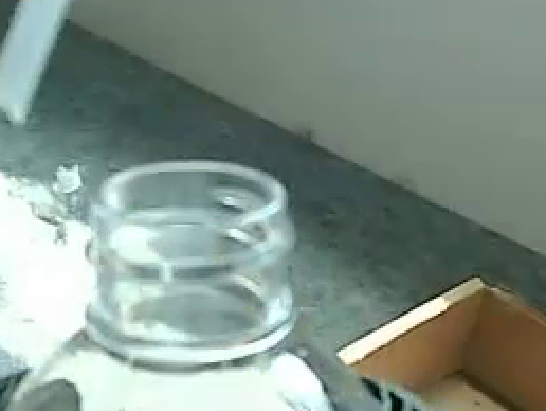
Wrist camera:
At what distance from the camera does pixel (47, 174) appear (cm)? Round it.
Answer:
Depth: 43 cm.
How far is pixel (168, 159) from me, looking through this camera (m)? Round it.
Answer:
Estimated at 0.47 m.
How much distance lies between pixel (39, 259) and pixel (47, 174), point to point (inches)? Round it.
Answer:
approx 3 in
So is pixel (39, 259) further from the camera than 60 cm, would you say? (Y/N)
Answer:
N.
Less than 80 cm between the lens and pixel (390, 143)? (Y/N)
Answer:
Y.
